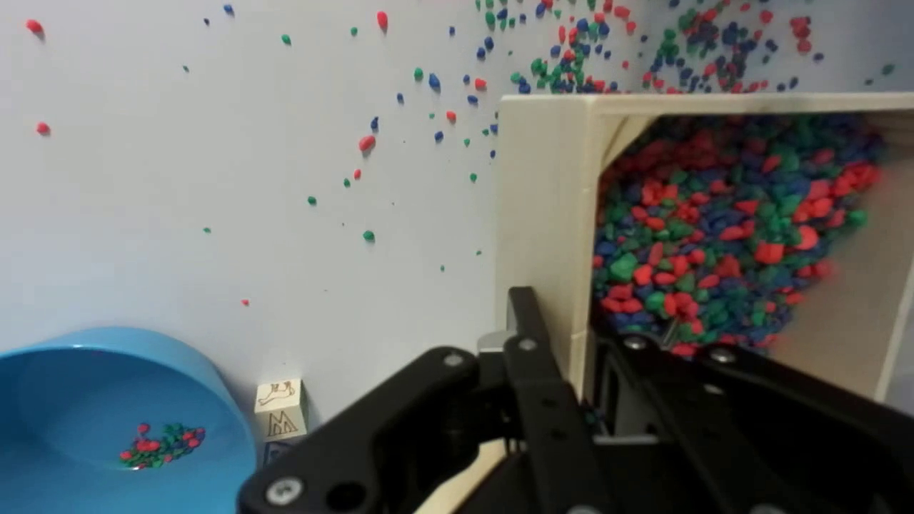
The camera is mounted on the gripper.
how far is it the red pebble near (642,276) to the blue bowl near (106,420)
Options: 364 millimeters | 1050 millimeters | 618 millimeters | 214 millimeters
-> 364 millimeters
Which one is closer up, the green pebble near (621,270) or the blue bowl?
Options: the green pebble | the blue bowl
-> the green pebble
